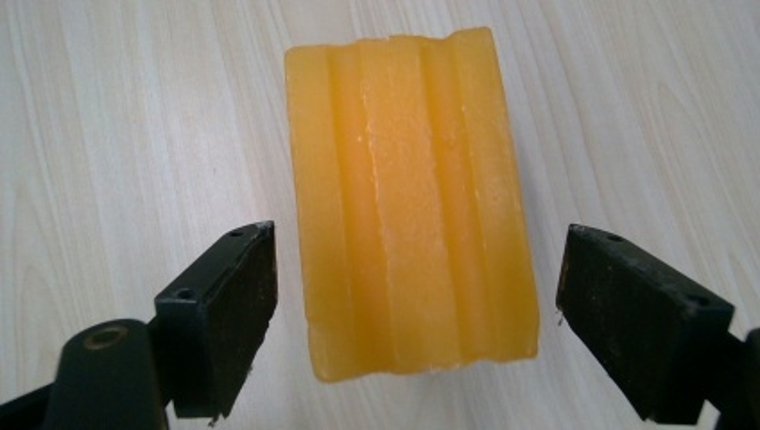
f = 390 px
true length of the orange ridged block at pixel (x=418, y=271)	0.105 m
the orange ridged block at pixel (x=418, y=271) breadth	0.068 m
